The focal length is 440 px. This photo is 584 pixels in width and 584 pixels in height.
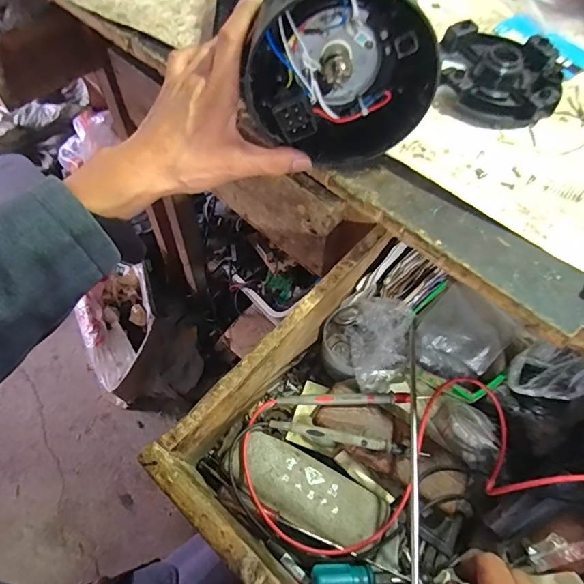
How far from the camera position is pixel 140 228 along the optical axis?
3.889 ft

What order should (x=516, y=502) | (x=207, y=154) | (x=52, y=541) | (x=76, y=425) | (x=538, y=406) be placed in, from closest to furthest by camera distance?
(x=207, y=154) → (x=516, y=502) → (x=538, y=406) → (x=52, y=541) → (x=76, y=425)

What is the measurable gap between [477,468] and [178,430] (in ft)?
0.903

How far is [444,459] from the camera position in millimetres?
406

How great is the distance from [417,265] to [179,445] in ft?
0.949

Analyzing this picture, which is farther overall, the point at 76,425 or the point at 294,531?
the point at 76,425

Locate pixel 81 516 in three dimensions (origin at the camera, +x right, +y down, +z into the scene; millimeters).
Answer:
(-453, 482, 952)

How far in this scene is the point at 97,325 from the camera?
100.1 cm

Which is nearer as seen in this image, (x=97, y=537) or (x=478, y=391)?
(x=478, y=391)

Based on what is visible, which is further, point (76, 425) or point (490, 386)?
point (76, 425)

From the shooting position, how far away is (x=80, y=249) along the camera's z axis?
1.073 ft

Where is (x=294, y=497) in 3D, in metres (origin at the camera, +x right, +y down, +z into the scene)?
(0.002, 0.180, 0.387)

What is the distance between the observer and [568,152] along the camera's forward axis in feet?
1.273

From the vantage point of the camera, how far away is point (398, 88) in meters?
0.348

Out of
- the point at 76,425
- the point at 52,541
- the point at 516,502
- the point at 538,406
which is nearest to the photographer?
the point at 516,502

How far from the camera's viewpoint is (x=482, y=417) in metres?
0.408

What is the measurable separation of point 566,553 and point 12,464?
107.6cm

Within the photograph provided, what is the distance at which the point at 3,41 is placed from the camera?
24.74 inches

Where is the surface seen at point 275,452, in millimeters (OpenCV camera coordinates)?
(-15, 148, 408)

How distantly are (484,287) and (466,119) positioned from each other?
0.179 metres

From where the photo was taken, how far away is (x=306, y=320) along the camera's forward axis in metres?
0.423

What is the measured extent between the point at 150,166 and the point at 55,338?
97.2cm

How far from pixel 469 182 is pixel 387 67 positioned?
0.112 meters
